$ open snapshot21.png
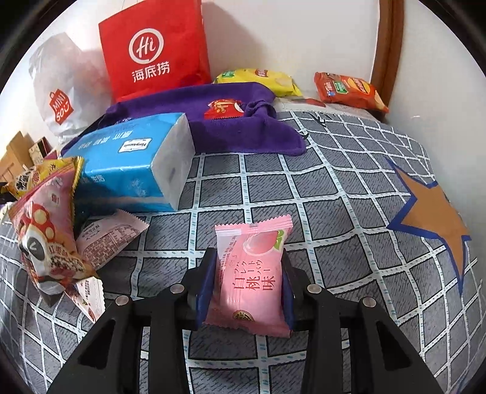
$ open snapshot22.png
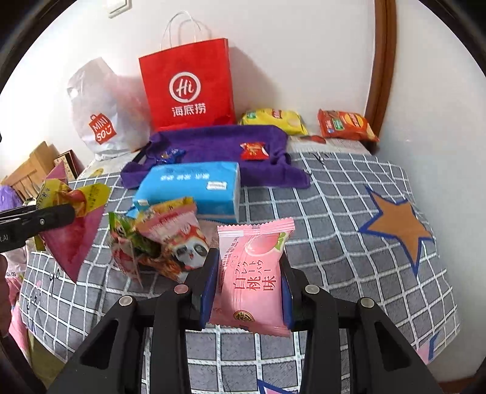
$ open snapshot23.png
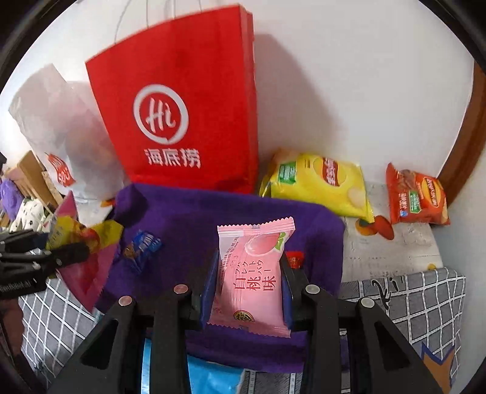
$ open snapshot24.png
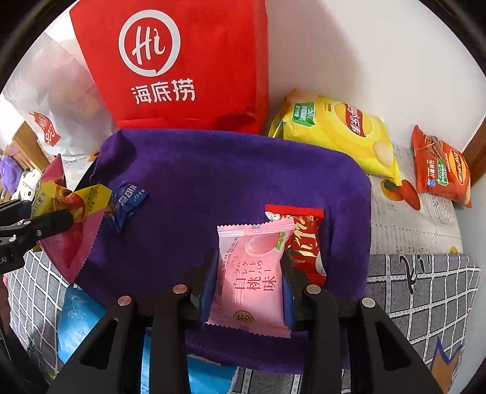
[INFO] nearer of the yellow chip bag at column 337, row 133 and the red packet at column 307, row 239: the red packet
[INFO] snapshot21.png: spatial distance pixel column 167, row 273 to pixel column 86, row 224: 116 mm
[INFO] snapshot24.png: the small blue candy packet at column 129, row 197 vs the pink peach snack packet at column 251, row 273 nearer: the pink peach snack packet
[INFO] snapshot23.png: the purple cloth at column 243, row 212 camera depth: 267 mm
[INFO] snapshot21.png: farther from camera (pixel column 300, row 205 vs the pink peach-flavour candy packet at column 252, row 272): pixel column 300, row 205
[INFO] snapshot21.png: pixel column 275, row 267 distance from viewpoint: 93 mm
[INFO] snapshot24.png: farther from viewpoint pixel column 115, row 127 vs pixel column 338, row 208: pixel column 115, row 127
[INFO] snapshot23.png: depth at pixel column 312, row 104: 255 mm
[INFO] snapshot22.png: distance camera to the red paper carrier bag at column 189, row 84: 376 mm
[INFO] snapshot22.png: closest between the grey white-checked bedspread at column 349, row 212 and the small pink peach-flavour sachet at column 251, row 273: the small pink peach-flavour sachet
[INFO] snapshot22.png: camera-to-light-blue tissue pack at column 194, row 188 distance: 246 mm
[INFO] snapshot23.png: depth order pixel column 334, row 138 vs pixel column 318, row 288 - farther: pixel column 334, row 138
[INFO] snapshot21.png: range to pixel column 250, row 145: 195 mm
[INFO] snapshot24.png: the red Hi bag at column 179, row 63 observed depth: 135 mm
